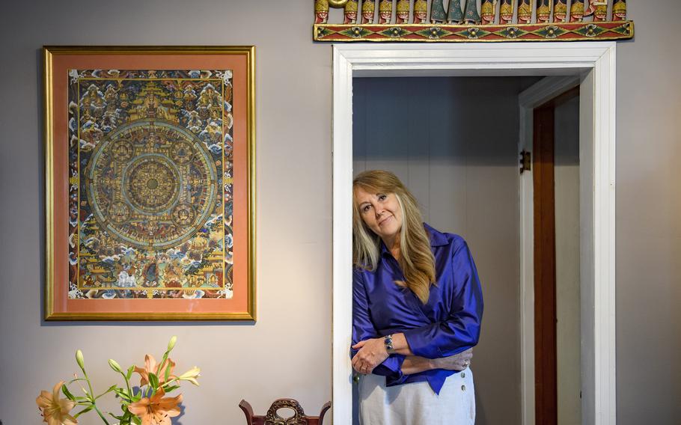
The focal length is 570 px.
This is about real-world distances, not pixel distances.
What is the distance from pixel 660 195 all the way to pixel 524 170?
3.05ft

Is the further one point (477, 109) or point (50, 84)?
point (477, 109)

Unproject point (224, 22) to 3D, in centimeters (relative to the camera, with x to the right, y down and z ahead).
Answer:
(-39, -64, 194)

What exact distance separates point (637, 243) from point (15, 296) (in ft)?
6.92

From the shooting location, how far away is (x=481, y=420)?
9.43 feet

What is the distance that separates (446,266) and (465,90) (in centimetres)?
118

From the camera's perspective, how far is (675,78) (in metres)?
1.93

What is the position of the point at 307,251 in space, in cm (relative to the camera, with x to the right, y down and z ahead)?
(-11, 13, 194)

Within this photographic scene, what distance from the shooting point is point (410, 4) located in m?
1.93

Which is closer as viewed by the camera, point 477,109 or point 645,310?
point 645,310

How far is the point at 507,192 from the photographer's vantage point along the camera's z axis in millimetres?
2891

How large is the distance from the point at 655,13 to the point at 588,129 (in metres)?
0.44

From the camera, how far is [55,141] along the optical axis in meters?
1.93

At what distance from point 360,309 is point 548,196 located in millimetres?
1273

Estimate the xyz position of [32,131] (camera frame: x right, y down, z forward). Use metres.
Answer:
(-1.05, -0.28, 1.95)

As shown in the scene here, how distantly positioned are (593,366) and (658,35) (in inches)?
44.4

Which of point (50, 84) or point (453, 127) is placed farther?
point (453, 127)

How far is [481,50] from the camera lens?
1.91 meters

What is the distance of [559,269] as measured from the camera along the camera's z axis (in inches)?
110

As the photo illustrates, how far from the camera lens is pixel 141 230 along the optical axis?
6.34ft

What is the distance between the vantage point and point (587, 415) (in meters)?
1.95
